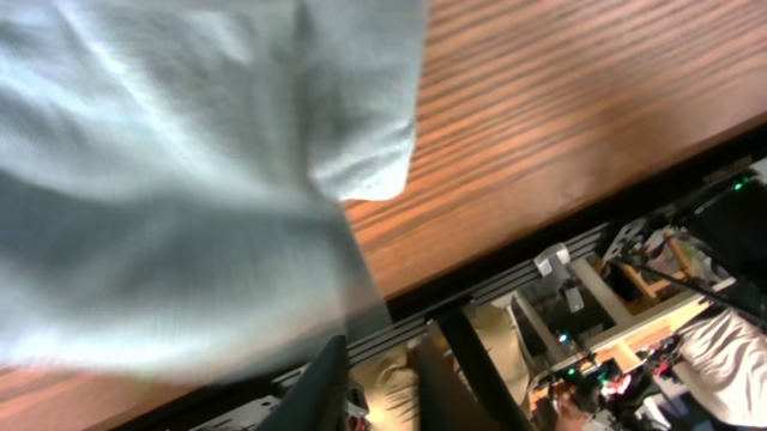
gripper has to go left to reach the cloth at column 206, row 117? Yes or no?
yes
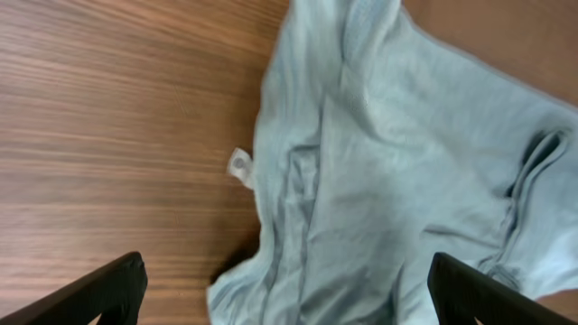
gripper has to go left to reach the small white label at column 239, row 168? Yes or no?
yes
